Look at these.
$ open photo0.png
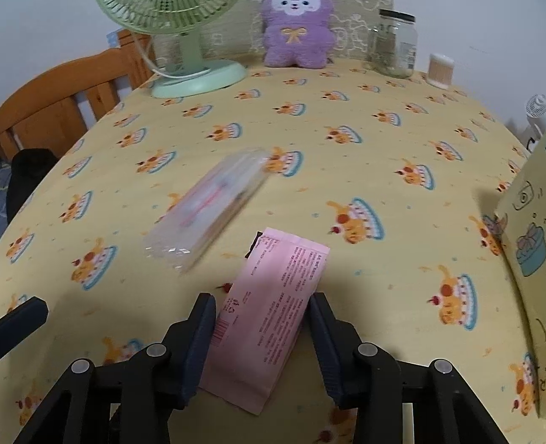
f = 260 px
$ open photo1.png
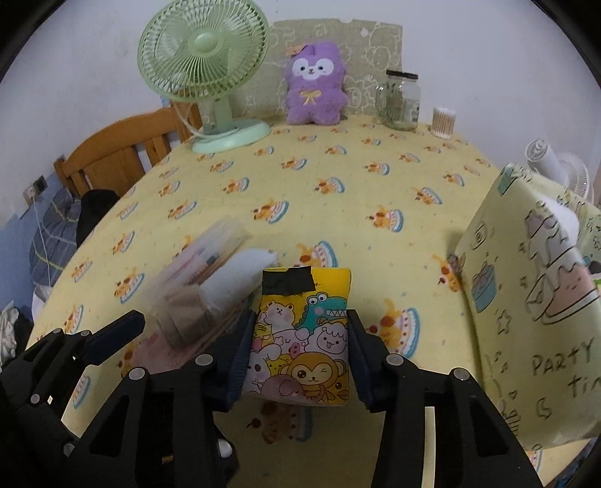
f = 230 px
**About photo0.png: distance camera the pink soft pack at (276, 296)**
I'd estimate 119 mm.

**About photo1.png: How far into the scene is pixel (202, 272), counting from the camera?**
It's roughly 167 mm from the lens.

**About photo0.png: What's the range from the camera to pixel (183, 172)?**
Approximately 207 mm.

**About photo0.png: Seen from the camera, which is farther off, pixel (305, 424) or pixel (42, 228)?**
Pixel (42, 228) lies farther out.

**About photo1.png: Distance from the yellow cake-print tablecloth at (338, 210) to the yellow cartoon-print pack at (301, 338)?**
It's about 152 mm.

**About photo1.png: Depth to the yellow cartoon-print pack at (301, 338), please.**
Its depth is about 102 mm.

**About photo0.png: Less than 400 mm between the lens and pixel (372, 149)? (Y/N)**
Y

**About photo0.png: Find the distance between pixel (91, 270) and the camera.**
142 mm.

